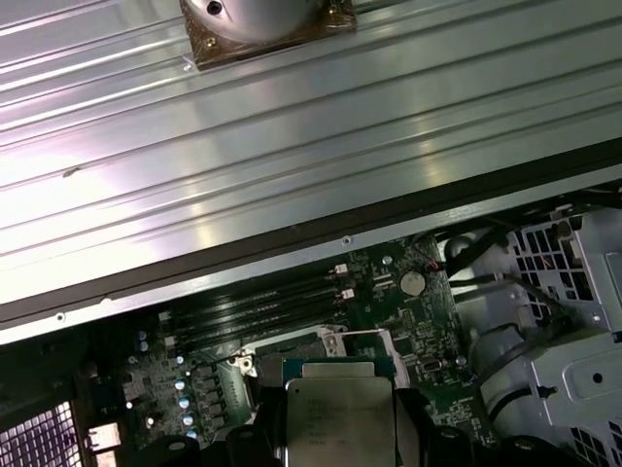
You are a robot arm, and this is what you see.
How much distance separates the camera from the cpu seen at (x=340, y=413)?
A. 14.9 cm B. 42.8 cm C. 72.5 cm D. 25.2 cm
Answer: A. 14.9 cm
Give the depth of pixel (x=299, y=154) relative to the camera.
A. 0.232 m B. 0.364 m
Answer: B. 0.364 m
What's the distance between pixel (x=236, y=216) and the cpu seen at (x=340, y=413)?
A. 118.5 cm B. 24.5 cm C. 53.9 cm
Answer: B. 24.5 cm
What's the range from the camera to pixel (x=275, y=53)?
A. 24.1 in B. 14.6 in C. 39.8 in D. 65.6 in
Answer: B. 14.6 in
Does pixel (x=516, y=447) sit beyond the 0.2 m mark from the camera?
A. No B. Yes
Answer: A. No
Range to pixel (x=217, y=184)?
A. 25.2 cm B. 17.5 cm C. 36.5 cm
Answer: C. 36.5 cm
